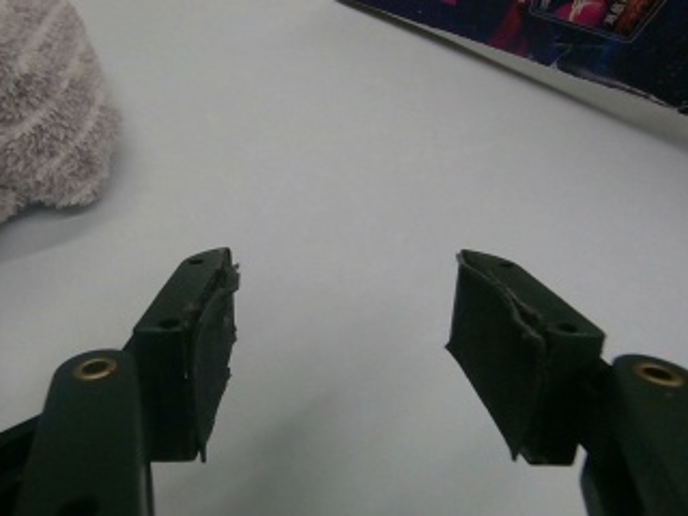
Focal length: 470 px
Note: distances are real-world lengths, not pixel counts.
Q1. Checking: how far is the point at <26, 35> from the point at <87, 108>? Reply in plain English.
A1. The Euclidean distance from the point at <26, 35> to the point at <87, 108> measures 0.027 m.

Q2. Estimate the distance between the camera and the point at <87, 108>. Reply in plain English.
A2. From the lens, the point at <87, 108> is about 0.153 m away.

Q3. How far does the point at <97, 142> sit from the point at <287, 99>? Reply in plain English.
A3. The straight-line distance between the point at <287, 99> and the point at <97, 142> is 0.106 m.

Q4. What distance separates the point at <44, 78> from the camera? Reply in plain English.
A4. The distance from the camera to the point at <44, 78> comes out to 0.137 m.

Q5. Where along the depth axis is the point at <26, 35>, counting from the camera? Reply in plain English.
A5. The z-distance from the camera to the point at <26, 35> is 0.138 m.

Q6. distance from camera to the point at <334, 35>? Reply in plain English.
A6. The point at <334, 35> is at a depth of 0.292 m.

